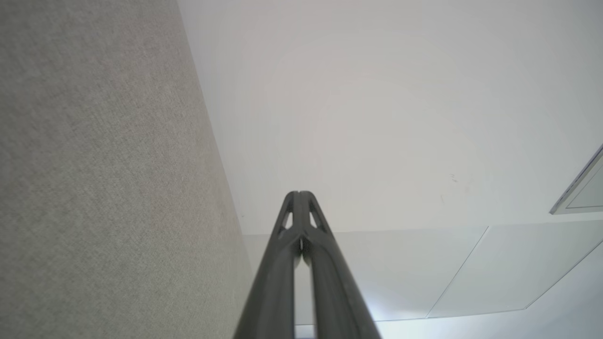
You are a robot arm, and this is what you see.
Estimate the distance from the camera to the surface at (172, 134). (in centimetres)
In camera coordinates, the surface at (172, 134) has a depth of 25.5cm.

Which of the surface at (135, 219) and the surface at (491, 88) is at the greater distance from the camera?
Seen from the camera, of the surface at (135, 219) and the surface at (491, 88) the further one is the surface at (491, 88).

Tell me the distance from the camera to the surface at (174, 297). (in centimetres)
Relative to the camera, the surface at (174, 297) sits at a depth of 24.0cm.

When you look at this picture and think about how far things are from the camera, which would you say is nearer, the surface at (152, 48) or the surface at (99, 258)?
Comparing how far the surface at (152, 48) and the surface at (99, 258) are from the camera, the nearer is the surface at (99, 258).

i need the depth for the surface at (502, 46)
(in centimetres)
The surface at (502, 46) sits 42.9cm from the camera.

